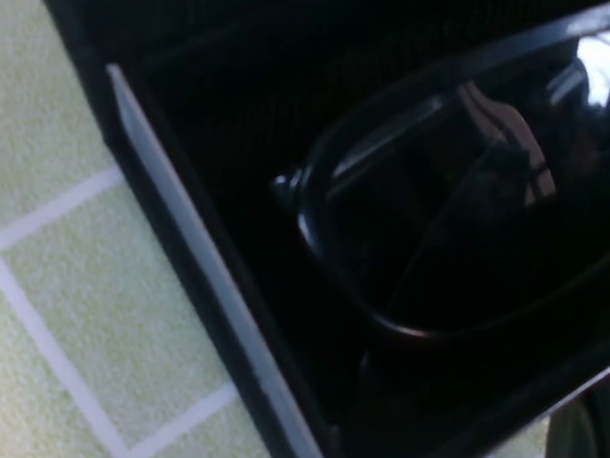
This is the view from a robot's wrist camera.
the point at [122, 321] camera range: 125mm
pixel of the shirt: not in view
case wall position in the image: [215, 326]
